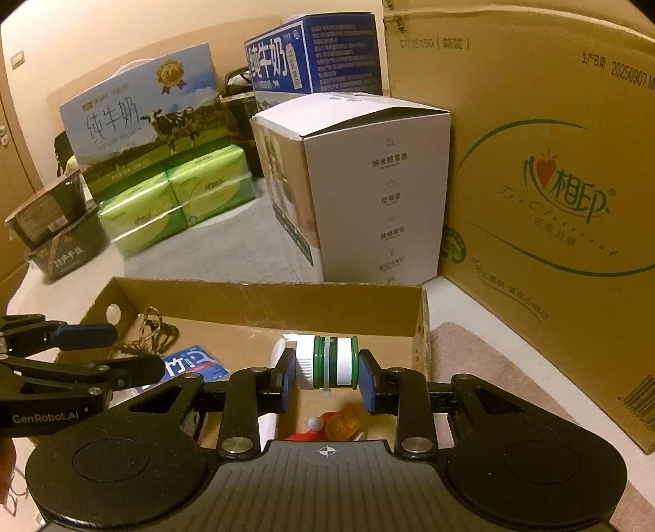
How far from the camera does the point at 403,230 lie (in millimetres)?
257

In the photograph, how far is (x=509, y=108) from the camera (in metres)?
0.160

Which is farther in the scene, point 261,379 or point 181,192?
point 181,192

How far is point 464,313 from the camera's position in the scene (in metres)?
0.283

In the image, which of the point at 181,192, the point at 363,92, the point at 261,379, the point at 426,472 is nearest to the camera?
the point at 426,472

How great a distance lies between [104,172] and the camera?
389 millimetres

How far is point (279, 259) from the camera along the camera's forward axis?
37.9cm

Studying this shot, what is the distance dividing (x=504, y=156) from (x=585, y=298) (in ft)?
0.402

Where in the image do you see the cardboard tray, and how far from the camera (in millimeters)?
(262, 301), 268 millimeters

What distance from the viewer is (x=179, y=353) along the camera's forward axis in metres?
0.234

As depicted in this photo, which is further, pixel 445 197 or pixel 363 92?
pixel 363 92

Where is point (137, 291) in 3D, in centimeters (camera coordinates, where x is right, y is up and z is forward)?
(-21.4, -0.9, 29.8)

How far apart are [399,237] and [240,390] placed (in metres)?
0.212

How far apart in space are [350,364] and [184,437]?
8.9 centimetres

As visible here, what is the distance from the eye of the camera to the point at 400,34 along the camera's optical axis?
0.202 metres

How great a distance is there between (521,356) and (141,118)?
1.968 feet

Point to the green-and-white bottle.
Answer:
(326, 362)

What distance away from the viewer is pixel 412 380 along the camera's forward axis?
8.9cm

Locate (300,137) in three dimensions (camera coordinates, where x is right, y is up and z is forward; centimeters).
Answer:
(-1.7, 9.1, 17.6)
